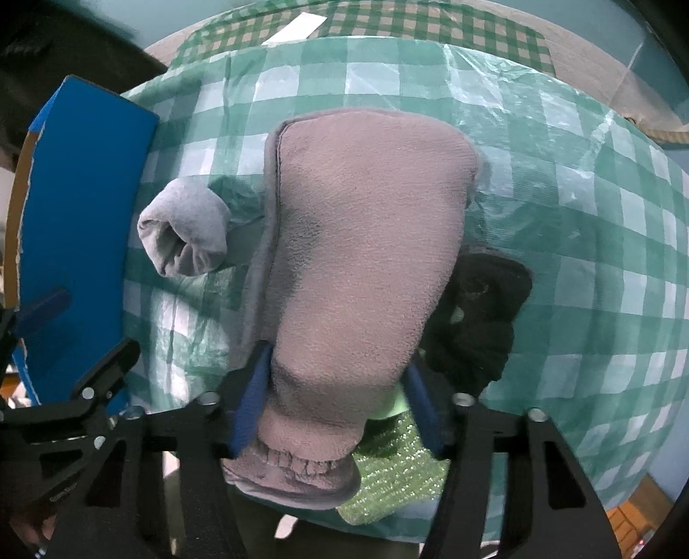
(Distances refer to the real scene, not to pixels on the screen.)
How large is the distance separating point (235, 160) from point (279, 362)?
13.7 centimetres

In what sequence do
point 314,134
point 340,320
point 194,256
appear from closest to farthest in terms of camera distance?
1. point 340,320
2. point 314,134
3. point 194,256

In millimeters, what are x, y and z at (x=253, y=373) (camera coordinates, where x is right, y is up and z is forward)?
(-33, -34, 89)

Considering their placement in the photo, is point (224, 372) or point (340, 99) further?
point (224, 372)

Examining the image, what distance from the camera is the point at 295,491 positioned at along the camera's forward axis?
0.300 feet

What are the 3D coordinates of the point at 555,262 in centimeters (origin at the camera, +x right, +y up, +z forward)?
(12.4, 1.0, 12.3)

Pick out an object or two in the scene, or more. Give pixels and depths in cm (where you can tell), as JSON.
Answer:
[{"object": "sock", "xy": [184, 233], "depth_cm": 12.9}, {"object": "mitt", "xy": [359, 259], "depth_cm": 9.7}, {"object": "desk", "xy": [586, 259]}]

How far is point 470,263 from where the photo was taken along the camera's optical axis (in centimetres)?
11.0

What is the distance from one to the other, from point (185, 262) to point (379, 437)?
153 millimetres

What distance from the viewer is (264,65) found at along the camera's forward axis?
15.2 cm

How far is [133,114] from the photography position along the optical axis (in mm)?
142

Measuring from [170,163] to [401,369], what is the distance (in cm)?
22.1

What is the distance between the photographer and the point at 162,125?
0.174 metres

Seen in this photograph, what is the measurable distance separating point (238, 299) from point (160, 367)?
0.359 ft

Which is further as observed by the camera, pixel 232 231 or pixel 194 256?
pixel 232 231

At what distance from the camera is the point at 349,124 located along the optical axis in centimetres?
11.4

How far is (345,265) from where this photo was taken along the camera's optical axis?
98 millimetres

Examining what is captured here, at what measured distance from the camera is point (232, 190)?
0.160m
